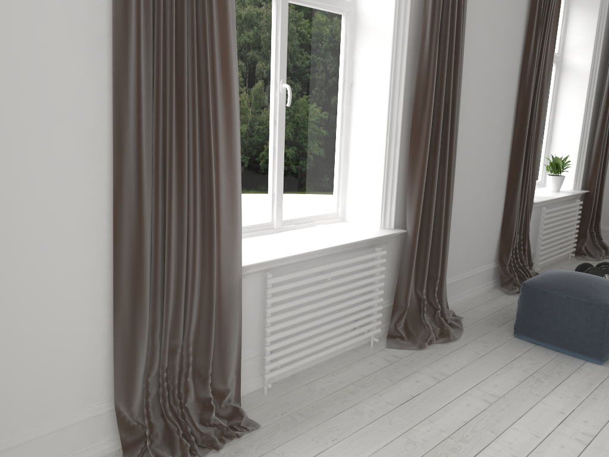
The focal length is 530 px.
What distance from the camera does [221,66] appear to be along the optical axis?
2026mm

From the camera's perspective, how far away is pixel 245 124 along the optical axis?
2.74 metres

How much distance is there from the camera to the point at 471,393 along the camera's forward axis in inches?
104

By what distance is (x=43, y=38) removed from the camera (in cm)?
168

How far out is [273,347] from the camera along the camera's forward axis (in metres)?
2.50

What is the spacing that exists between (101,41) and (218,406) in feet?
4.92

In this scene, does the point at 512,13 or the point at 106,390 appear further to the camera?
the point at 512,13

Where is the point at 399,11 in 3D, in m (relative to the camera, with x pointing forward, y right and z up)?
(2.92, 0.53, 1.20)

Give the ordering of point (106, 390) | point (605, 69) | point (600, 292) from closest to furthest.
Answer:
point (106, 390)
point (600, 292)
point (605, 69)

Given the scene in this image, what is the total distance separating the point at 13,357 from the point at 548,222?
4.27 meters

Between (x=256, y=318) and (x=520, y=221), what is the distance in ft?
8.90

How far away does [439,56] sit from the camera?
302 cm

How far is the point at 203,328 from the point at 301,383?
29.6 inches

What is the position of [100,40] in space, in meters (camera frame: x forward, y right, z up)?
(1.80, -0.70, 0.64)

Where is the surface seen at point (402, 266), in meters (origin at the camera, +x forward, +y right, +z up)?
(3.19, 0.59, -0.23)

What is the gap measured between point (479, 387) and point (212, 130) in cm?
186

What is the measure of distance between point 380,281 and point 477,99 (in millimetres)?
1466

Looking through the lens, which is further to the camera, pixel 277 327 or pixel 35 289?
pixel 277 327

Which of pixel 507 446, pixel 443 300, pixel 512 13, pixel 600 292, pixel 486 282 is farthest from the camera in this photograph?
pixel 486 282

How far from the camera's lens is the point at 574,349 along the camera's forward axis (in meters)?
3.05

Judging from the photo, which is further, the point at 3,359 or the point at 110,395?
the point at 110,395

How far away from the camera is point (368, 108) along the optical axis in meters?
3.12

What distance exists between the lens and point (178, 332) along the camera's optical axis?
210 centimetres
